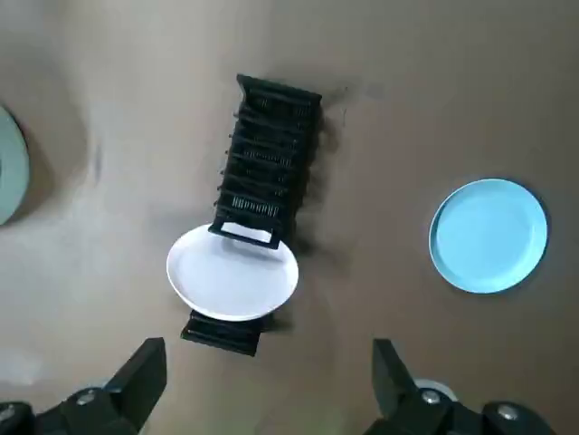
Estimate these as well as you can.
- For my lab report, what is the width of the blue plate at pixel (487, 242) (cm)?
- 18.5 centimeters
